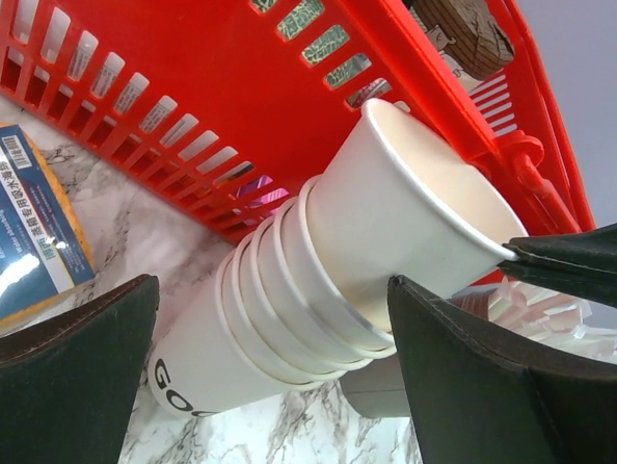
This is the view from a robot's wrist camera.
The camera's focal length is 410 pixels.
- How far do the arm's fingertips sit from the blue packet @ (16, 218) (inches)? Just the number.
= 6
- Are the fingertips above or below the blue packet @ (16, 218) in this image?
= below
